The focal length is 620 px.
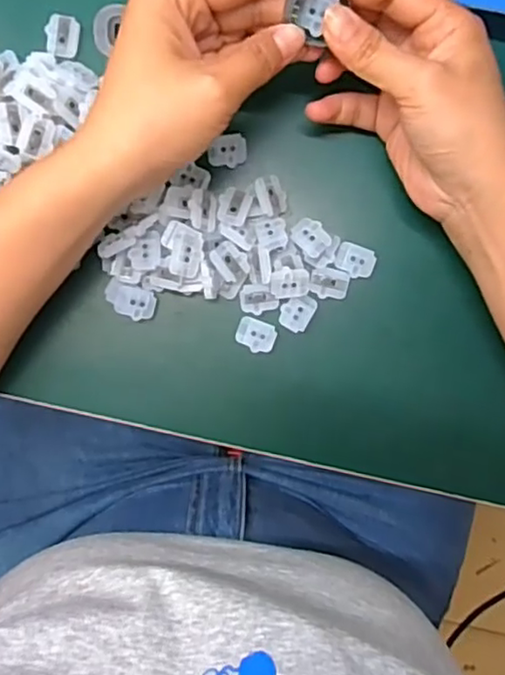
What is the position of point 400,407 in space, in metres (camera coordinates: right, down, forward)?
(0.086, 0.040, 0.357)

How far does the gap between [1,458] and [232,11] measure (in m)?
0.365

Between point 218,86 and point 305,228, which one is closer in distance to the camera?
point 218,86

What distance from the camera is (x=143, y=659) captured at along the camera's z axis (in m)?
0.251

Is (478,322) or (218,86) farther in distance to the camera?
(478,322)

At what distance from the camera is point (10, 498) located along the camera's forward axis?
48.5 cm

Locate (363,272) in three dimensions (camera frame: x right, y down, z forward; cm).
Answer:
(6.2, -3.7, 34.5)

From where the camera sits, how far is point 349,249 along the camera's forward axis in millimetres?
343

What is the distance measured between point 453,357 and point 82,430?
0.944 feet

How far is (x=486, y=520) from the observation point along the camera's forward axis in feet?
3.595

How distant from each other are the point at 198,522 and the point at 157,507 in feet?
0.136

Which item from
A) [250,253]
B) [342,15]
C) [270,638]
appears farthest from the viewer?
[250,253]

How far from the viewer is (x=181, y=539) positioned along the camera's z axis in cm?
33.1

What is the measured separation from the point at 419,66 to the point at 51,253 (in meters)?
0.186

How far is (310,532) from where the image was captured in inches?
17.75

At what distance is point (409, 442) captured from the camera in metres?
0.362

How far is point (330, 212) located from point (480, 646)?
3.588 feet

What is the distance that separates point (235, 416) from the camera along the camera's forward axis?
0.355 m

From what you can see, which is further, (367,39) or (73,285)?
(73,285)

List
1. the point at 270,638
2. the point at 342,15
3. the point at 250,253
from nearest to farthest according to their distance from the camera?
the point at 270,638
the point at 342,15
the point at 250,253

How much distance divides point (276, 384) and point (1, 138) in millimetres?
196

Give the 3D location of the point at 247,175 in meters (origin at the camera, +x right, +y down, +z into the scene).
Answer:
(-0.003, -0.091, 0.346)

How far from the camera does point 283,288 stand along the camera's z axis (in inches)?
13.38
